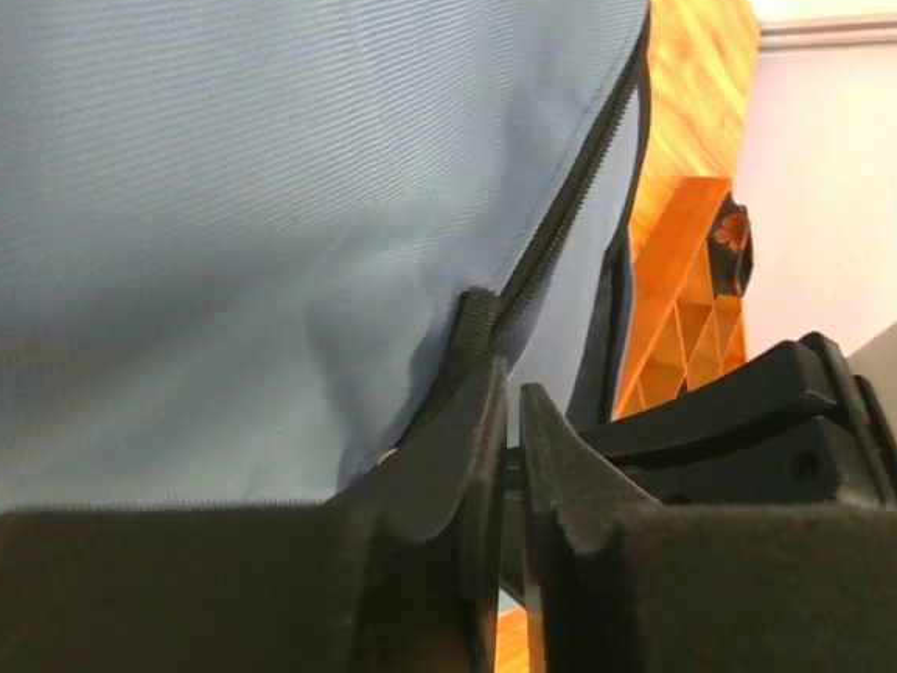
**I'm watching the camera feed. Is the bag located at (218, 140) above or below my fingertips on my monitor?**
above

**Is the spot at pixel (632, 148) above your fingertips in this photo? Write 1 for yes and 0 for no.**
1

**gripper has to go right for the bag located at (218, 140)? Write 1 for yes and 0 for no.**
0

